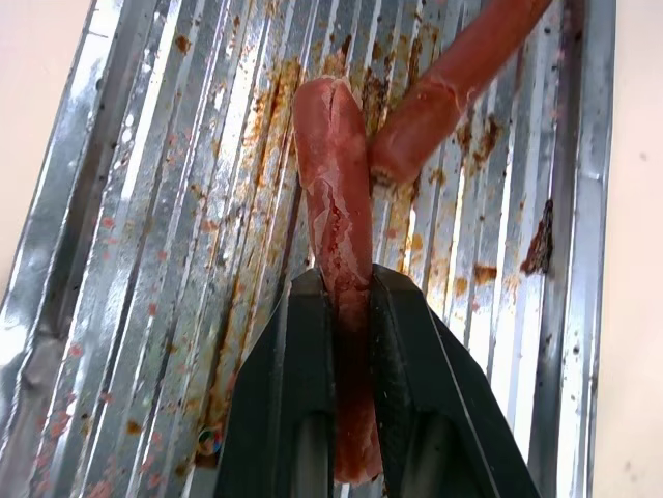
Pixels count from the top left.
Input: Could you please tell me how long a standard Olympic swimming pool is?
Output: A standard Olympic swimming pool is 50 metres long.
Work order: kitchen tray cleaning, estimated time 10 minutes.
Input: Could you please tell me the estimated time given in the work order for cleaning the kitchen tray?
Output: The estimated time given is 10 minutes.
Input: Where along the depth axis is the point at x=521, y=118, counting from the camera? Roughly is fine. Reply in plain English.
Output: Measured from the camera, the point at x=521, y=118 is 114 millimeters away.
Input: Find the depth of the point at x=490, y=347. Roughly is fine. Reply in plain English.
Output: From the viewpoint of this photo, the point at x=490, y=347 is 104 millimeters away.
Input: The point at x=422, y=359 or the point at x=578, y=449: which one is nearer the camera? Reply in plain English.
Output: In the depth comparison of the point at x=422, y=359 and the point at x=578, y=449, the closer one is the point at x=422, y=359.
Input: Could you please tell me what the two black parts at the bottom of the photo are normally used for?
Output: They are normally used for gripping and holding objects.
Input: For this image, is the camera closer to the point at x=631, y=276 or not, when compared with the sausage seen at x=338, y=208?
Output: no
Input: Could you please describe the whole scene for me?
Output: Two reddish sausages lie on a ridged, shiny metal tray that is stained with brown residue and small bits of food. The black jaws of a gripper are on either side of one sausage, and a pale surface shows beyond the tray's edges.
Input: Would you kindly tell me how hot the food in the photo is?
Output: I'm sorry, but I can't tell its temperature from a photo.
